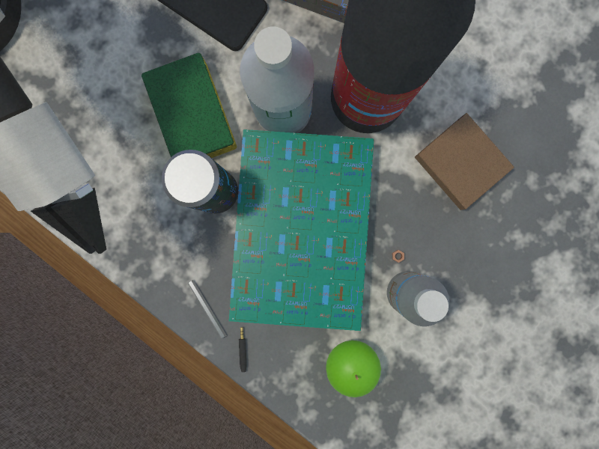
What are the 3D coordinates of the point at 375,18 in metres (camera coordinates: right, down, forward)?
(0.051, -0.137, 0.314)

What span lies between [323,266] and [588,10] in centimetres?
44.1

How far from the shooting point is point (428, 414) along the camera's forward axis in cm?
55.4

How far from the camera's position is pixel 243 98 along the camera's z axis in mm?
564

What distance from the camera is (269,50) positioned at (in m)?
0.374

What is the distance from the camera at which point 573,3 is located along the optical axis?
563mm

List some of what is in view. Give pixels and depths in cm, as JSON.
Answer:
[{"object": "book", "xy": [302, 230], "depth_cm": 52.6}, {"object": "can", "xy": [198, 182], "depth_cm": 42.8}, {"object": "bottle", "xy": [418, 298], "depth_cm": 45.6}]

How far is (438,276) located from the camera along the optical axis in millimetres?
557

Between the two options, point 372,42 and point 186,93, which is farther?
point 186,93

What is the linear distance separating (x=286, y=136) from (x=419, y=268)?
22.0 centimetres

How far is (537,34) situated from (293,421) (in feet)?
1.787

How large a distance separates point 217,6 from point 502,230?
43.0 centimetres

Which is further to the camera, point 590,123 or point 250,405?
point 250,405

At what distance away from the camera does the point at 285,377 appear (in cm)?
55.6

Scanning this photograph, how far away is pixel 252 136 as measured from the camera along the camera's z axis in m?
0.529

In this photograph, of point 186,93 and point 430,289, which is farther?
point 186,93

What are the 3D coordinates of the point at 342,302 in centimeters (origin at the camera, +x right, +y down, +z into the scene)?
(4.8, 8.7, 52.4)

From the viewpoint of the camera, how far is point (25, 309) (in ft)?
3.519
